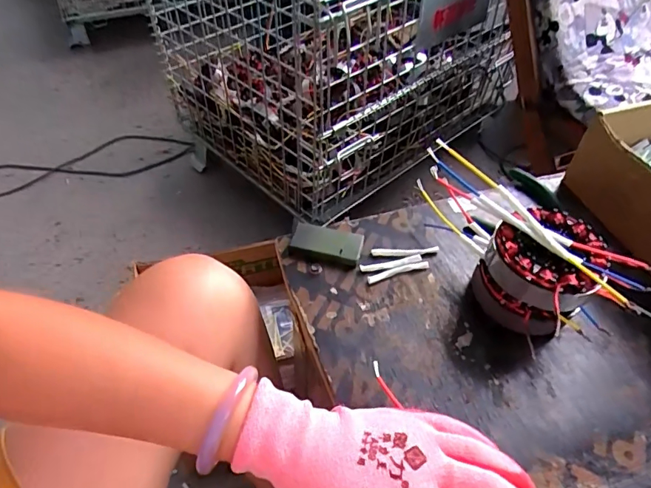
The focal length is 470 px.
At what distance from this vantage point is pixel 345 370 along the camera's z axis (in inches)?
14.63

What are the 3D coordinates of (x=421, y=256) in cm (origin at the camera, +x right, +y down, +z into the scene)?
(9.2, 1.2, 45.0)

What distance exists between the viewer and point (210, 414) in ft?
0.941

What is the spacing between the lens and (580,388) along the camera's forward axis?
373 mm

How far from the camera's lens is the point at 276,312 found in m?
0.867

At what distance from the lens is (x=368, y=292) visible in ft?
1.392

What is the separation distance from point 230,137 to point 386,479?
1.055 metres

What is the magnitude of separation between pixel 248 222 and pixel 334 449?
973 mm

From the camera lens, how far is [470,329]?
405mm

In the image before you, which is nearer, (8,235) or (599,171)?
(599,171)

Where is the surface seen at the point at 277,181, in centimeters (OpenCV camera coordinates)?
(-11.7, -15.4, 114.4)

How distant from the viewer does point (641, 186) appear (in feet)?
1.389

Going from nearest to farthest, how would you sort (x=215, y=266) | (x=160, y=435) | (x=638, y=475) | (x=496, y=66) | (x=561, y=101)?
1. (x=160, y=435)
2. (x=638, y=475)
3. (x=215, y=266)
4. (x=561, y=101)
5. (x=496, y=66)

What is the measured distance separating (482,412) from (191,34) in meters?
1.151

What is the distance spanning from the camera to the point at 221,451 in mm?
278

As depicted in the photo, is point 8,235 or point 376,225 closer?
point 376,225

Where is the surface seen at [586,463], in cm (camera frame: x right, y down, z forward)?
(18.8, 15.9, 33.6)

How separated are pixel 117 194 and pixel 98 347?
1179 mm

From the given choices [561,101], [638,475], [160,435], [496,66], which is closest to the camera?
[160,435]

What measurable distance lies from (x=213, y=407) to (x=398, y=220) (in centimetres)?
27.3

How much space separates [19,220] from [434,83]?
3.739 feet

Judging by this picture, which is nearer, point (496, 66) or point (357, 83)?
point (357, 83)

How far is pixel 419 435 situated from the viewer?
0.937 feet
